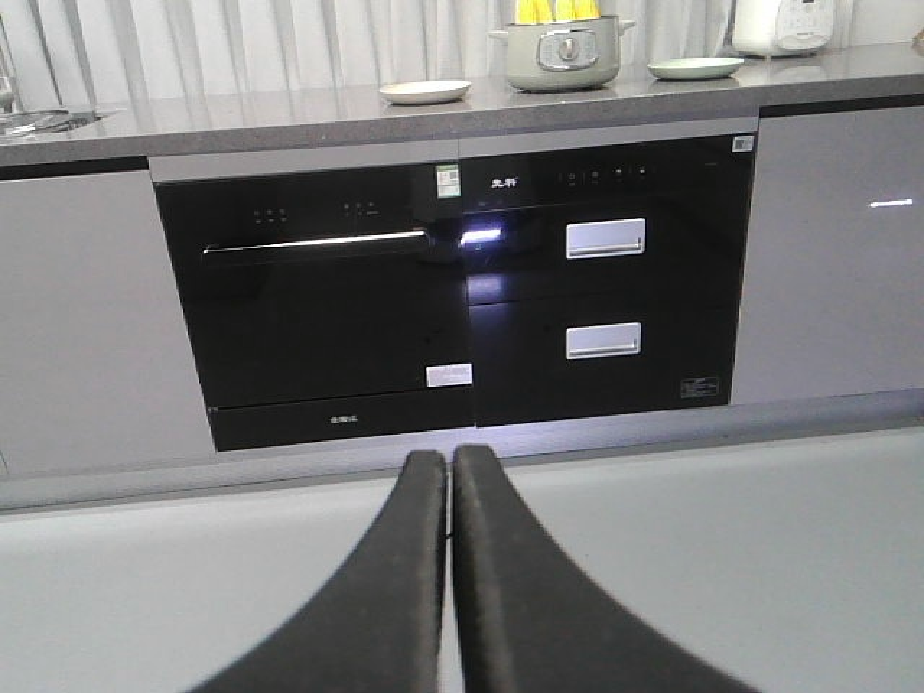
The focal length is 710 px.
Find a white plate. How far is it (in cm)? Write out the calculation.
Pixel: (443, 90)
Opposite edges: (383, 95), (467, 89)
Apparent size = sqrt((467 - 383)^2 + (95 - 89)^2) = 84 px
Physical size ≈ 17.1 cm
Depth = focal length * physical size / apparent size = 710 * 17.1 / 84 = 144.5 cm
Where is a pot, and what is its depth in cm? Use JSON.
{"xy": [553, 57], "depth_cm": 141.0}
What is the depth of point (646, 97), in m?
1.345
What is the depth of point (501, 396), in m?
1.608
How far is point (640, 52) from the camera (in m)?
1.921
